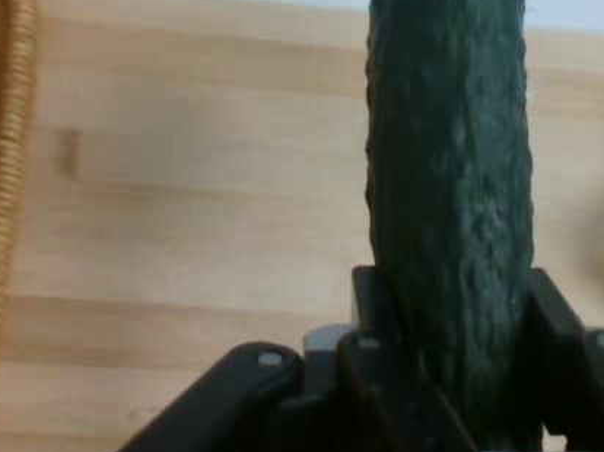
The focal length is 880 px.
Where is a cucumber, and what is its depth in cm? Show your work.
Pixel: (450, 127)
Edge pixels: (368, 134), (527, 127)
Size in pixels = √((527 − 368)² + (134 − 127)²) = 159 px
Physical size ≈ 2.8 cm
Distance from the camera = focal length × physical size ÷ size in pixels = 880 × 2.8 ÷ 159 = 15.5 cm
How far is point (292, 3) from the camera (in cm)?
39.2
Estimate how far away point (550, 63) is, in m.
0.400
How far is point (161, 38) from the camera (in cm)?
37.5
